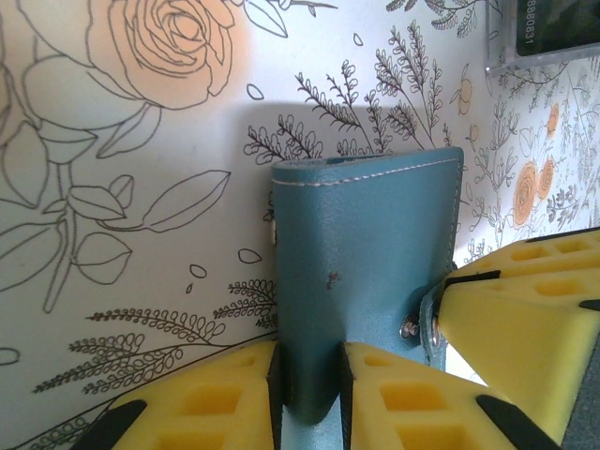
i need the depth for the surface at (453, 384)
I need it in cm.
Approx. 6.8 centimetres

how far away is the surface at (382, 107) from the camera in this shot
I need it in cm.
Approx. 11.1 centimetres

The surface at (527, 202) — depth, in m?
Approx. 0.225 metres

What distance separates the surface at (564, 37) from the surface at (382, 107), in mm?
Approx. 91 millimetres

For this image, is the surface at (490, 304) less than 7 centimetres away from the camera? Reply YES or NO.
NO

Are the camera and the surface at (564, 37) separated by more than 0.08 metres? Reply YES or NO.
YES

